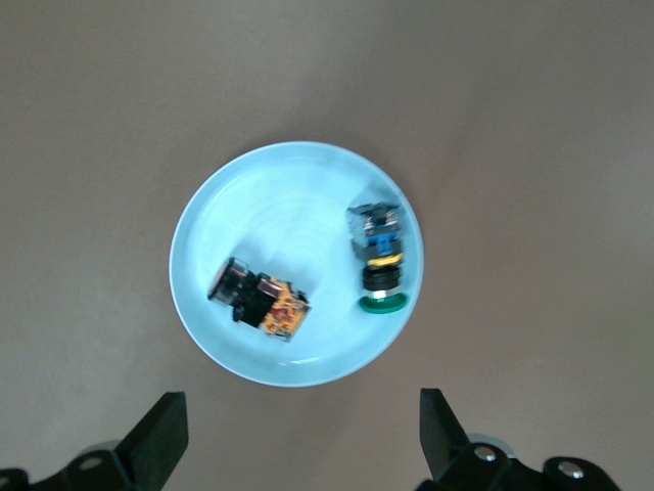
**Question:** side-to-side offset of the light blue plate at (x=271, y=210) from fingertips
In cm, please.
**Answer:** left 3.3

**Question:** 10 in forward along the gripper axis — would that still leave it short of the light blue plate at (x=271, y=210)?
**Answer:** No

